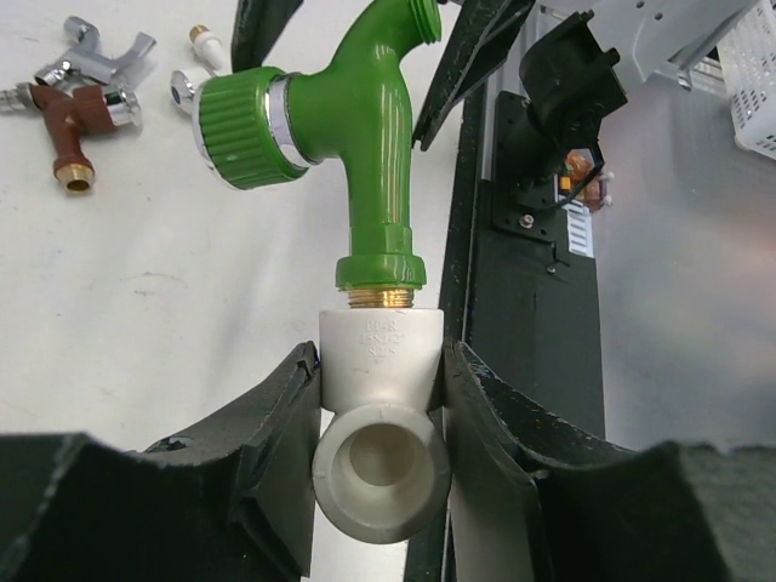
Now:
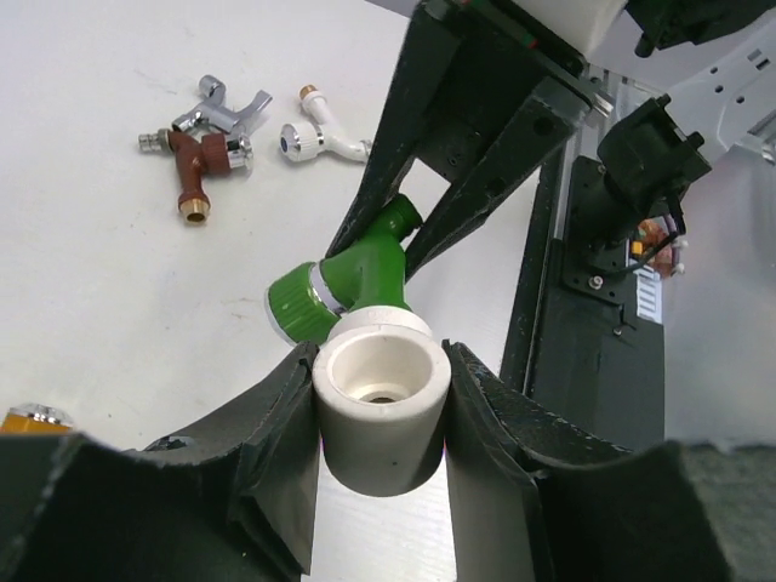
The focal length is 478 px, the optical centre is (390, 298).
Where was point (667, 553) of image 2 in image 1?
on the gripper
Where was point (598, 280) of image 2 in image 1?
[529, 219]
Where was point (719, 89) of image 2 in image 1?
[640, 4]
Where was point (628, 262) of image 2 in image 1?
[557, 198]
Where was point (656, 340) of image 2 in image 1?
[589, 274]
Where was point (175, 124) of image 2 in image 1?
[38, 77]
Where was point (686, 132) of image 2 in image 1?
[604, 49]
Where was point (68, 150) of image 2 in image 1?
out of view
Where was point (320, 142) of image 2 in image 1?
hidden
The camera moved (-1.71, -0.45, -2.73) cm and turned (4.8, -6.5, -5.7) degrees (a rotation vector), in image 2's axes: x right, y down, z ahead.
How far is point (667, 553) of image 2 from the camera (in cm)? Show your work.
In image 1: it moves with the camera, so can't triangulate
Estimated depth: about 3.6 cm
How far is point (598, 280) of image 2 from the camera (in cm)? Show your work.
In image 1: (529, 219)
Lens distortion: small
Without the rotation = (529, 219) rotated by (-4.8, 6.5, 5.7) degrees = (594, 275)
Parallax in y = 275 - 280 = -5 px, too small to triangulate
Estimated depth: about 49.1 cm
